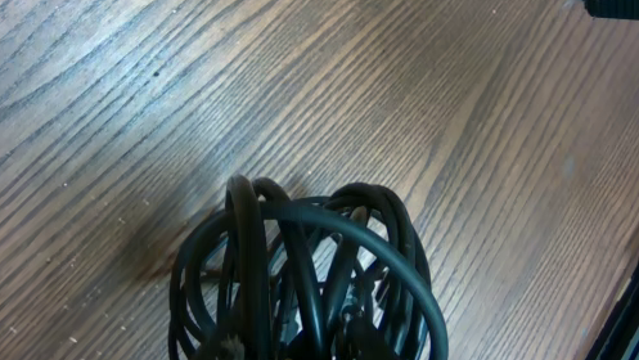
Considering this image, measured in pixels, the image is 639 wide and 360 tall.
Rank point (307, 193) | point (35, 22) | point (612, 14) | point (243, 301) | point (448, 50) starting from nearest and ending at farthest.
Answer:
point (243, 301) → point (612, 14) → point (35, 22) → point (307, 193) → point (448, 50)

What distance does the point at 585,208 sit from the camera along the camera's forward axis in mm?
303

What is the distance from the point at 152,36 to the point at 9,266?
11.3 centimetres

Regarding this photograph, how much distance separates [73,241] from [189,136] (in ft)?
0.217

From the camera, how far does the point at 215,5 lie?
0.193 m

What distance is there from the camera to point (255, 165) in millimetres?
204

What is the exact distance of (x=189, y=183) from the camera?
0.191 m

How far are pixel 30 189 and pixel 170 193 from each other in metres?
0.055

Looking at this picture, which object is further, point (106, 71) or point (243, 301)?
point (106, 71)

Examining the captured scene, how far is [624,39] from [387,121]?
0.215 metres

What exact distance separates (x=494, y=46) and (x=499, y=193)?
9.2 centimetres

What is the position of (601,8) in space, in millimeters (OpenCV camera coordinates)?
(83, -51, 125)

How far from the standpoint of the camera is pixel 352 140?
225mm

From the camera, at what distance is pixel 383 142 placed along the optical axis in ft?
0.764

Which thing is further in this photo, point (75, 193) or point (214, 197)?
point (214, 197)

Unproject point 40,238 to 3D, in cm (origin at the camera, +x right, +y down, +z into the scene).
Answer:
(-11.6, 2.4, 16.8)

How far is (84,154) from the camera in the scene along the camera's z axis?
0.173 m

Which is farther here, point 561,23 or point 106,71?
point 561,23

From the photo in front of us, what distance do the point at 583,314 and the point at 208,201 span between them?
27.9cm

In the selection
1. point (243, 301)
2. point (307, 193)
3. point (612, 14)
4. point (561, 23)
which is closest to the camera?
point (243, 301)

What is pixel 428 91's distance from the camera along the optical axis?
0.244 m

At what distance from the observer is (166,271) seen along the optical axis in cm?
18.9

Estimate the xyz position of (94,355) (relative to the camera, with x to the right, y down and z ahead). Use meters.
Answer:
(-0.098, 0.076, 0.178)
